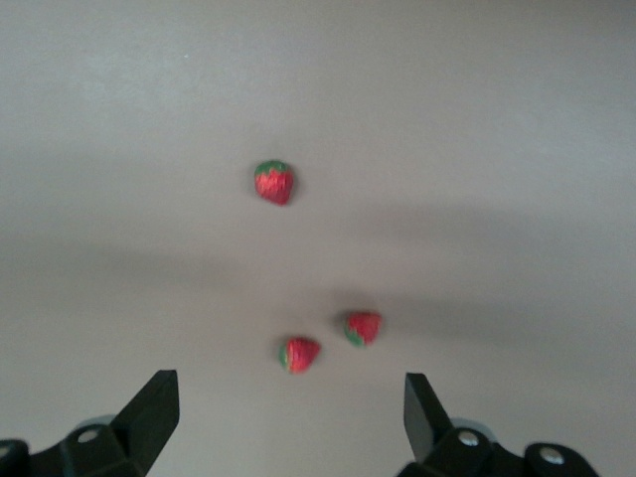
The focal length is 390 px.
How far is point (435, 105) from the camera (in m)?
0.317
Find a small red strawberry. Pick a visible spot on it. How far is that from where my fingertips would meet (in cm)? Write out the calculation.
Where the fingertips would meet: pixel (295, 380), depth ~ 16.4 cm
Small red strawberry: pixel (272, 176), depth ~ 31.2 cm
Forward = object depth - fingertip depth = 31.2 - 16.4 = 14.8 cm
Right of the fingertips ~ -2.8 cm
Down from the fingertips ~ -11.1 cm
Total distance = sqrt(forward**2 + right**2 + down**2) = sqrt(14.8**2 + (-2.8)**2 + (-11.1)**2) = 18.7 cm
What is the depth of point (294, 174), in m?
0.334
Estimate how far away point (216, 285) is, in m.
0.362
